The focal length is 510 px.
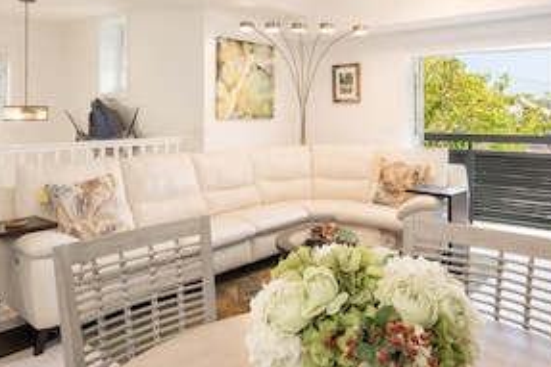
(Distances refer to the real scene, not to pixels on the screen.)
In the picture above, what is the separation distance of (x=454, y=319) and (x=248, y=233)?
3.08 metres

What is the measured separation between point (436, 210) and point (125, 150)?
2.92 meters

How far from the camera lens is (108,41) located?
6.05 metres

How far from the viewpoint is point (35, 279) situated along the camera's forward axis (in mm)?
2860

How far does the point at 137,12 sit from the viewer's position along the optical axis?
526cm

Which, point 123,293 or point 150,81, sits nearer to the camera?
point 123,293

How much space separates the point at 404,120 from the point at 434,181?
975mm

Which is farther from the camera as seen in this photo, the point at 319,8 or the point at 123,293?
the point at 319,8

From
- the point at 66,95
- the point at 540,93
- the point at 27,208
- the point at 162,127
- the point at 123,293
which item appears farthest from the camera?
the point at 66,95

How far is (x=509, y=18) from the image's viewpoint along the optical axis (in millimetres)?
4162

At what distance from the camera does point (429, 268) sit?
903mm

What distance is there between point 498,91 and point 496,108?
167mm

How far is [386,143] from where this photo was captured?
523 centimetres

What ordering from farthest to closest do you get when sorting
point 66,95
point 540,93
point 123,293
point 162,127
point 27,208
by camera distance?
point 66,95, point 162,127, point 540,93, point 27,208, point 123,293

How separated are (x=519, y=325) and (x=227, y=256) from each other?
2.53 m

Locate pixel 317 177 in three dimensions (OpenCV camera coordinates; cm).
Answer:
(42, -9, 498)

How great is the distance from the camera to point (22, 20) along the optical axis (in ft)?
20.9

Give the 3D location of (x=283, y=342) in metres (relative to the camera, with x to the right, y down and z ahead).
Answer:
(0.02, 0.25, 0.88)

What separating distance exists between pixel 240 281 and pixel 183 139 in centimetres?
161

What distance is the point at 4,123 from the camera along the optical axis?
6.51 metres

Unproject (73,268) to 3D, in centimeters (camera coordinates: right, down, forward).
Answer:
(-53, 21, 145)

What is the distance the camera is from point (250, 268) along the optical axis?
14.2 feet

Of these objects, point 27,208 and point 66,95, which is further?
point 66,95
